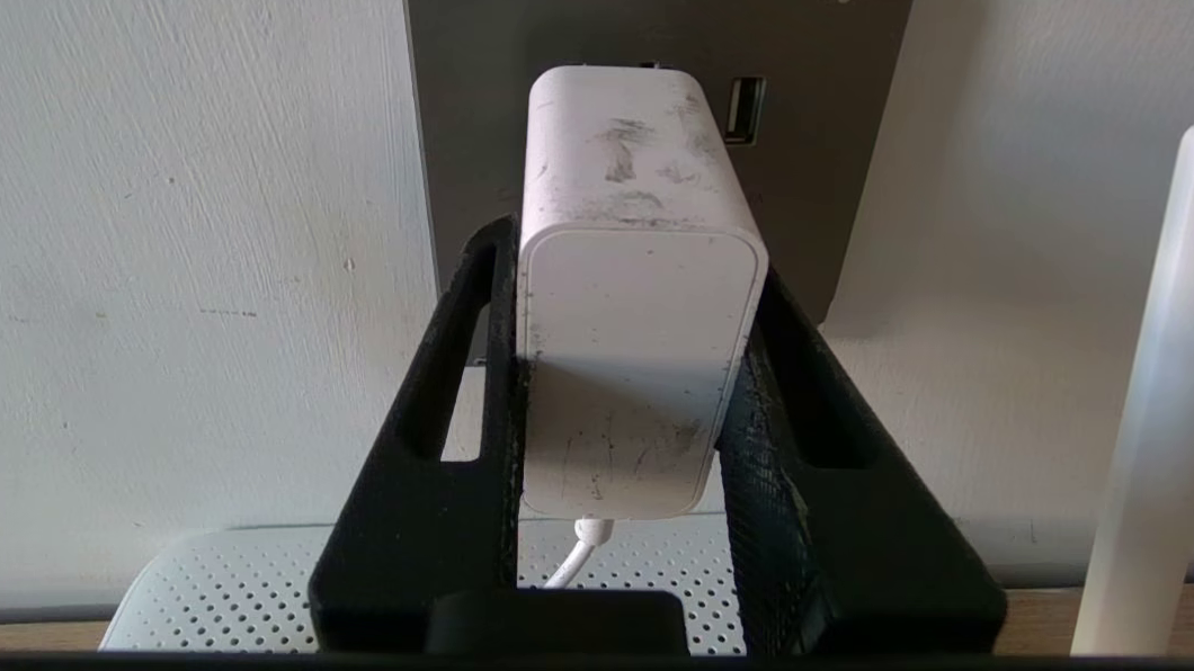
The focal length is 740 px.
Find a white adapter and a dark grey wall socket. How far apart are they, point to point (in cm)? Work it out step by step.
White adapter: pixel (643, 250), depth ≈ 8.9 cm
Dark grey wall socket: pixel (774, 19), depth ≈ 13.5 cm
Offset in the image plane ≈ 5.4 cm
Depth offset = 13.5 − 8.9 = 4.6 cm
Distance = √(offset in the image plane² + depth offset²) = √(5.4² + 4.6²) = 7.1 cm
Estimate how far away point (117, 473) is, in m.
0.204
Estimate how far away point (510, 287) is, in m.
0.109
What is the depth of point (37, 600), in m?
0.232
